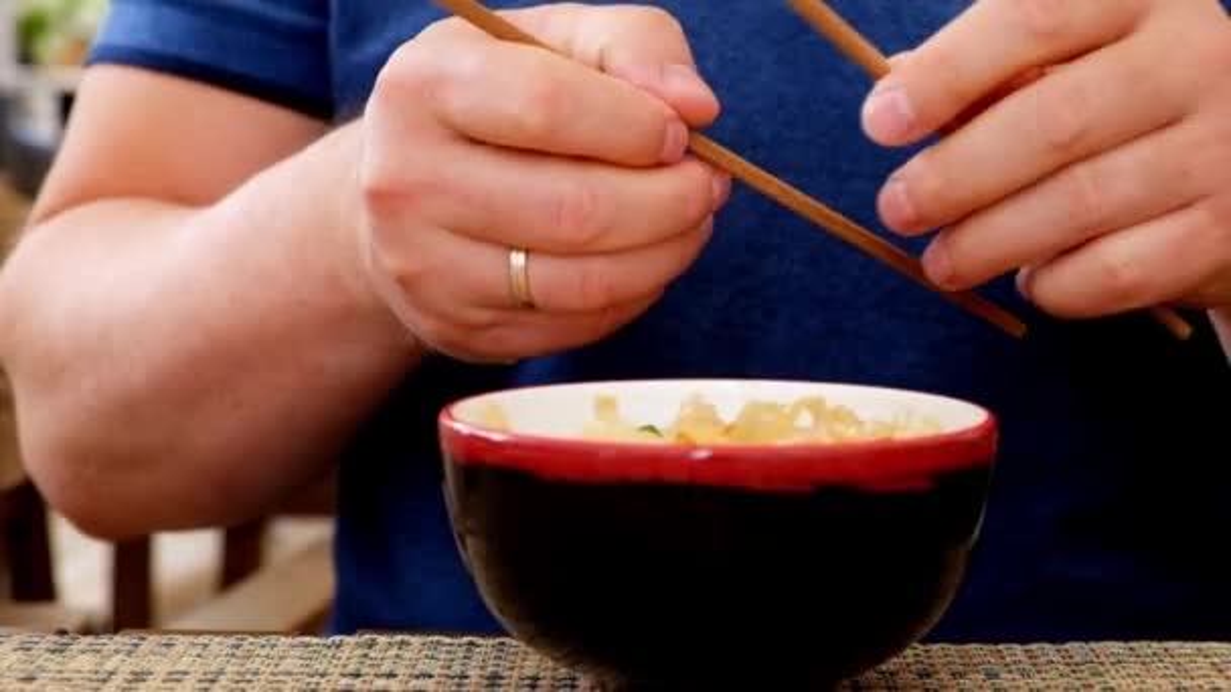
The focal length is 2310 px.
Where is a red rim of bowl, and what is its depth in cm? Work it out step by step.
Pixel: (723, 460)
Opposite edges: (444, 452), (991, 460)
Span in the image = √((991 − 444)² + (460 − 452)²) = 547 px
Physical span ≈ 13.8 cm
Depth = focal length × physical span ÷ span in the image = 2310 × 13.8 ÷ 547 = 58.3 cm
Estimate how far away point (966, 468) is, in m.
0.599
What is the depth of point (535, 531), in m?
0.594
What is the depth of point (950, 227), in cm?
72.5
